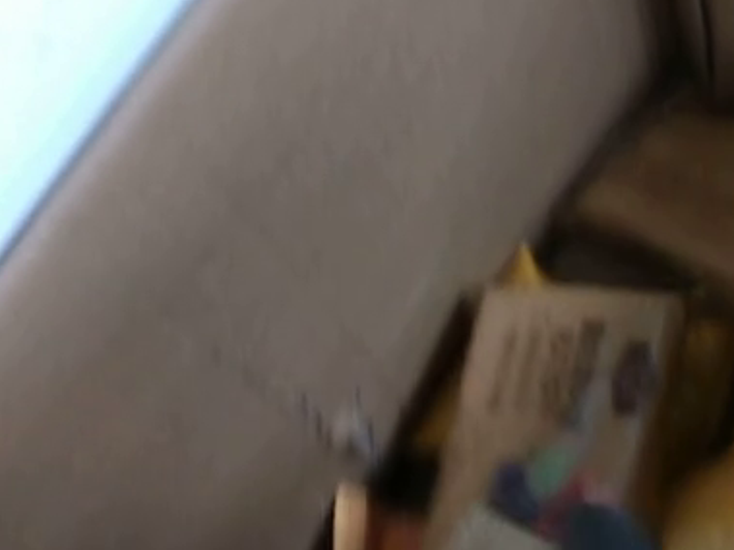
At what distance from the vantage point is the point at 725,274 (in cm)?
39.0

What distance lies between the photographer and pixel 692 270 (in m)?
0.397

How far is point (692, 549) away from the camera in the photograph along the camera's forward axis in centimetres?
33.7

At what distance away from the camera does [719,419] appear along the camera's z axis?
0.370 m

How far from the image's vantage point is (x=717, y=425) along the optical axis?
36.9cm

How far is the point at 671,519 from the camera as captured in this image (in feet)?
1.144

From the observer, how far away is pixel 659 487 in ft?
1.180

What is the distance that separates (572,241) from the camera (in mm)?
429

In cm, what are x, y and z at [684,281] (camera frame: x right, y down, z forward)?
(10.9, 0.2, 40.3)

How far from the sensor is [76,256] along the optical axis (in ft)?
0.847
